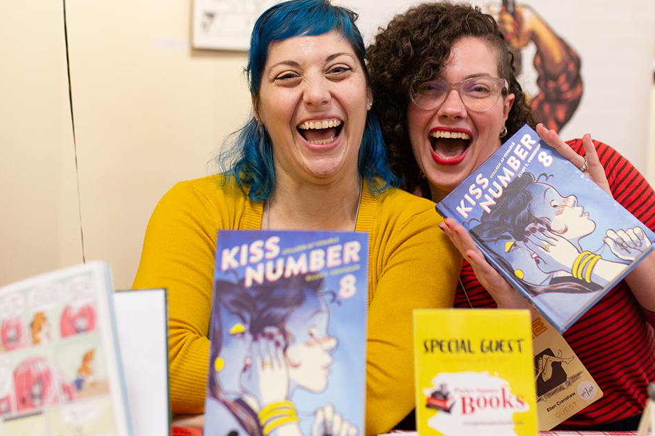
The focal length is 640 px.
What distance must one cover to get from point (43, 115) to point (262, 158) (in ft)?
3.86

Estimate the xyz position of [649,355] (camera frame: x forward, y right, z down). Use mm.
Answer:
(1422, 707, 303)

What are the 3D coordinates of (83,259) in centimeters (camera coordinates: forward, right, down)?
(225, -86, 14)

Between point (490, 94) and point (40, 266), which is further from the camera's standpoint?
point (40, 266)

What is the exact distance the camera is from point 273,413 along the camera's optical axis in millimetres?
762

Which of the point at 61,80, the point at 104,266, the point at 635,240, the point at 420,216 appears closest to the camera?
the point at 104,266

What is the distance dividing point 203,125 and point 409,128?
1003 mm

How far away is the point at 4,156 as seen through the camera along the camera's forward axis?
7.38ft

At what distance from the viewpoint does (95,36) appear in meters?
2.26

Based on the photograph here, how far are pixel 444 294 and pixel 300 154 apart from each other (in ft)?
1.36

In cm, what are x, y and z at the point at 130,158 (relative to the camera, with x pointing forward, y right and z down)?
(230, -71, -21)

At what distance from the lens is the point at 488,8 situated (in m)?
1.98

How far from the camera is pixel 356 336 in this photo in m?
0.78

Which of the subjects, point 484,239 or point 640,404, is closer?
point 484,239

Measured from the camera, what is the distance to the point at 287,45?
1.32 meters

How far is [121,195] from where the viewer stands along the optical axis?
7.58ft

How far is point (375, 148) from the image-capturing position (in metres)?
1.52

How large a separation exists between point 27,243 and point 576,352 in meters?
1.85

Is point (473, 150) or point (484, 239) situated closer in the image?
point (484, 239)

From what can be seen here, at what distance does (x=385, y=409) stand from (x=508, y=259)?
31 cm

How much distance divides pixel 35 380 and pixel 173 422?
16.7 inches

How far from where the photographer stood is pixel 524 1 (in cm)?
221

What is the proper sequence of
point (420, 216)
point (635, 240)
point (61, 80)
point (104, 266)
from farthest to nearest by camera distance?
point (61, 80), point (420, 216), point (635, 240), point (104, 266)
